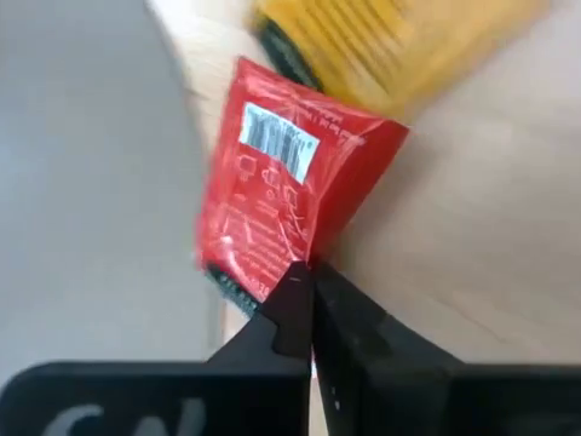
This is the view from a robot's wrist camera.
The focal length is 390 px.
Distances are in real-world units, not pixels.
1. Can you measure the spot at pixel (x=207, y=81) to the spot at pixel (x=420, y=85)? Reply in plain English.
The estimated distance from the spot at pixel (x=420, y=85) to the spot at pixel (x=207, y=81) is 7.6 centimetres.
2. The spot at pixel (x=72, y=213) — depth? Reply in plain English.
Along the camera's viewing axis, the spot at pixel (x=72, y=213) is 19.5 centimetres out.
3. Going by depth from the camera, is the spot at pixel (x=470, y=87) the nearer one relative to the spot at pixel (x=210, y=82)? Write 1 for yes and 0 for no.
1
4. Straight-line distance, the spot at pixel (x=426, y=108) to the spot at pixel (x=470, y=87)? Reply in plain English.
The Euclidean distance from the spot at pixel (x=426, y=108) to the spot at pixel (x=470, y=87) measures 1.1 centimetres.
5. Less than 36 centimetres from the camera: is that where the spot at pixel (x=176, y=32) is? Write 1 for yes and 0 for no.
1
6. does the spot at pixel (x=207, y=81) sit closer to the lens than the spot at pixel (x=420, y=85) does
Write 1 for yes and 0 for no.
0
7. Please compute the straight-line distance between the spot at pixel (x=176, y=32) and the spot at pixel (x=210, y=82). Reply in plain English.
From the spot at pixel (x=176, y=32) to the spot at pixel (x=210, y=82) it is 2.8 centimetres.
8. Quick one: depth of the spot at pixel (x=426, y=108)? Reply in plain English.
The spot at pixel (x=426, y=108) sits 9.9 centimetres from the camera.
